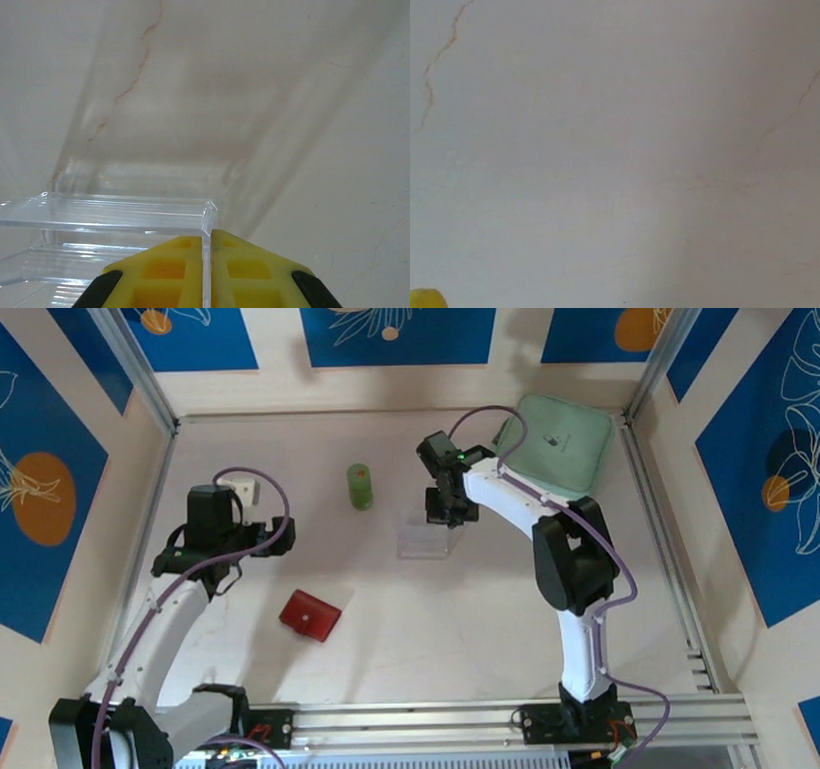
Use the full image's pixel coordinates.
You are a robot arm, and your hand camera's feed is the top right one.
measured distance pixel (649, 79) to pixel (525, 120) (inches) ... 2.8
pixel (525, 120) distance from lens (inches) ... 11.2
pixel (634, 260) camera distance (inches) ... 10.1
